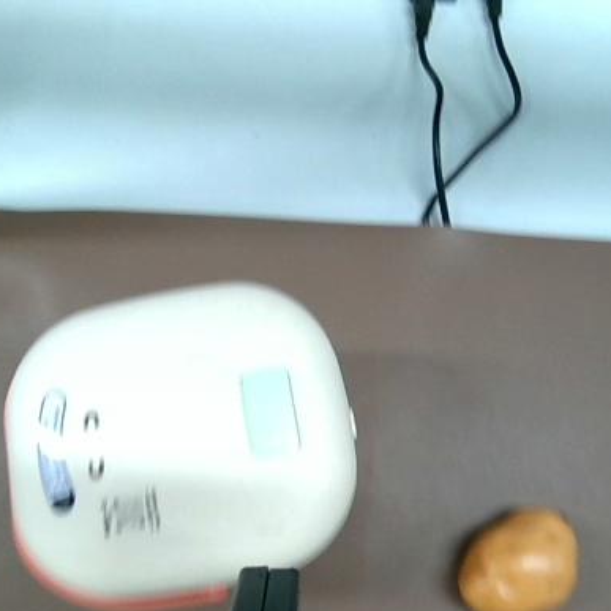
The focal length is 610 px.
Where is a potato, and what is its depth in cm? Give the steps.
Location: (518, 567)
Opposite edges: (461, 565), (577, 565)
Size in pixels = 577 - 461 = 116 px
Actual size ~ 7.9 cm
Distance from the camera = focal length * actual size / size in pixels = 610 * 7.9 / 116 = 41.5 cm
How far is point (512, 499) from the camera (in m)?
0.477
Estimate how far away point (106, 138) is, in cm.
55.5
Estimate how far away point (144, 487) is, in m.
0.318
